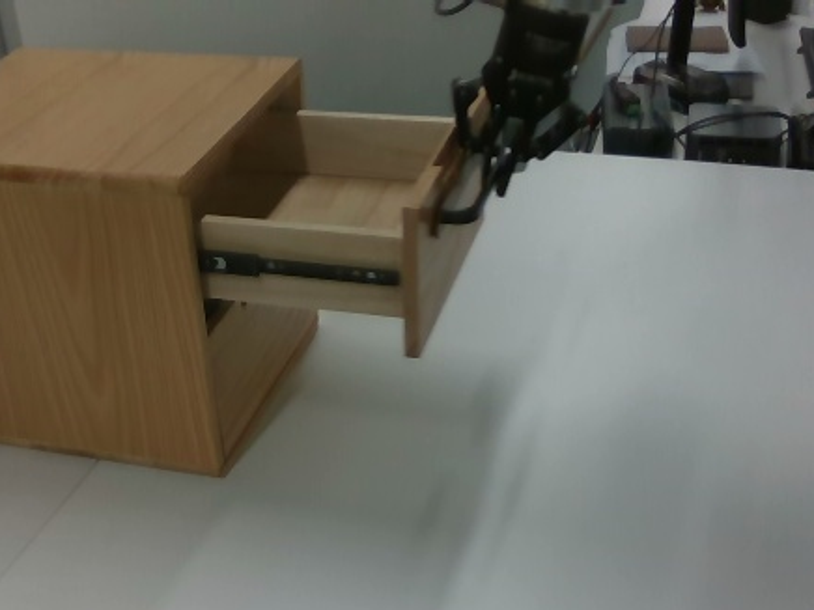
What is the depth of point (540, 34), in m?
1.002
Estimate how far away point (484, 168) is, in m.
1.099
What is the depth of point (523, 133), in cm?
107.1
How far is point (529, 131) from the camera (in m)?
1.070
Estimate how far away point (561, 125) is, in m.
1.075
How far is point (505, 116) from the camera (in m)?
1.062
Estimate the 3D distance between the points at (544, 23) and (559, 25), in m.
0.014
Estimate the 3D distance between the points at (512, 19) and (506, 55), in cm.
3.0
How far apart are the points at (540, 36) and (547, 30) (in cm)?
0.8
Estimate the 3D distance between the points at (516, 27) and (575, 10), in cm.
5.4
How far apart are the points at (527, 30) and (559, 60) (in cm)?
4.0
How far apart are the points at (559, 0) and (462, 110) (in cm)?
13.1
